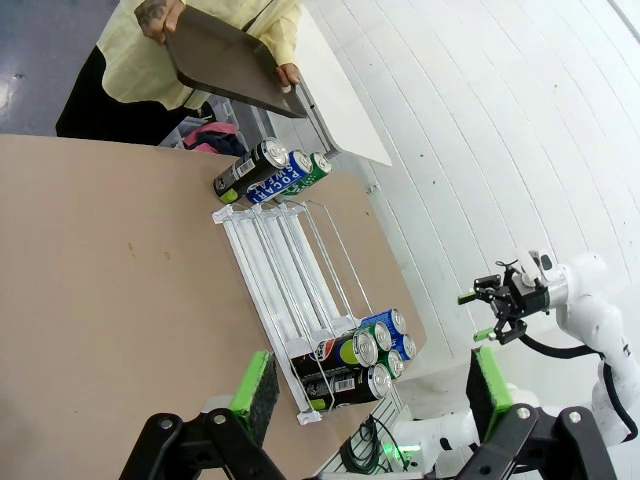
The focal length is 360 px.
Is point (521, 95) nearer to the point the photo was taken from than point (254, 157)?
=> No
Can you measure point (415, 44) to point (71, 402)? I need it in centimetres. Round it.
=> Around 167 centimetres
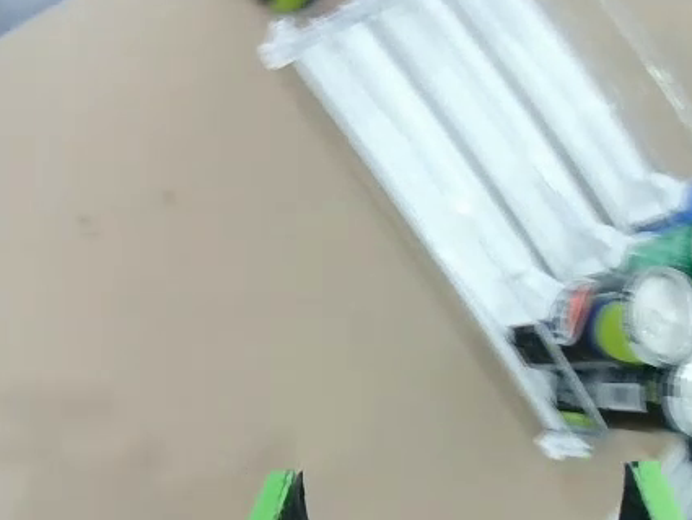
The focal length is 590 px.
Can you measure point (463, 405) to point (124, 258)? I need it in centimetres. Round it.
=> Around 26 centimetres
